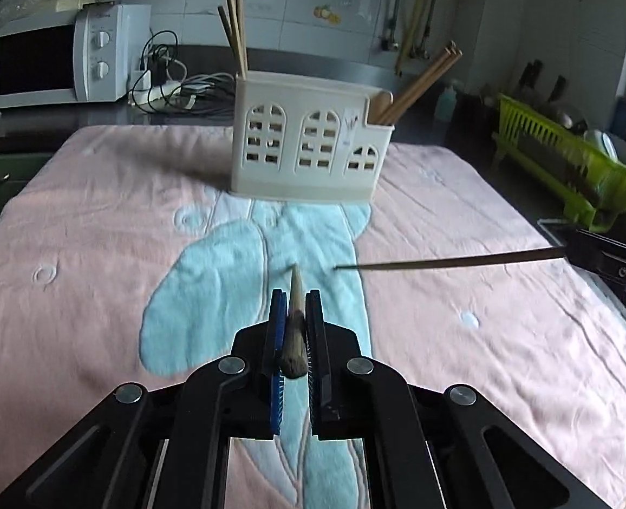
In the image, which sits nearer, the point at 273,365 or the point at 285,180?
the point at 273,365

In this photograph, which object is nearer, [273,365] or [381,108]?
[273,365]

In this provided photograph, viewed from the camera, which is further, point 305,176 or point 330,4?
point 330,4

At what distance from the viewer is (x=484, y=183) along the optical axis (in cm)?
58.6

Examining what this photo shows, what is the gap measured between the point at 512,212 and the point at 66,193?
68.2 cm

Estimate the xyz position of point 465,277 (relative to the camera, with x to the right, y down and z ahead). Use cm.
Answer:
(17.1, 2.9, 34.8)

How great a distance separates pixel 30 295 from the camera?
20.9cm

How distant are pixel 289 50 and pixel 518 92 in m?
0.88

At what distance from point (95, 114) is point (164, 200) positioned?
18.20 inches

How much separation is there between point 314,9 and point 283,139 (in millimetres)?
856

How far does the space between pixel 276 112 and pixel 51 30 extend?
0.68 meters

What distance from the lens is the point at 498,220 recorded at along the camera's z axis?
469 mm

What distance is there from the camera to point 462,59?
983 mm

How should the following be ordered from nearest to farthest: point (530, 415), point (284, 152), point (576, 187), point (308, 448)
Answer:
point (308, 448) → point (530, 415) → point (284, 152) → point (576, 187)

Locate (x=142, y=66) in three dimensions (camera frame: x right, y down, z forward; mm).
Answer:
(-428, -461, 659)

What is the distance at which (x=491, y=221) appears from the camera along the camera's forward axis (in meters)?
0.46

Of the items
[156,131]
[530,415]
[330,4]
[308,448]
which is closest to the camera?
[308,448]

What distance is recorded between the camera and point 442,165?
0.61 m

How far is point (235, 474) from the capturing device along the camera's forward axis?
16.4 cm

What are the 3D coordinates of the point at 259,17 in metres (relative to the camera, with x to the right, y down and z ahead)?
(-0.166, -0.756, 0.864)

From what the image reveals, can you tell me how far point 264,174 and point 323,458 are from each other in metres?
0.30

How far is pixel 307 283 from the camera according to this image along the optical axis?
301 mm

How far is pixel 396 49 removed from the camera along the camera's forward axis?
101.2 cm
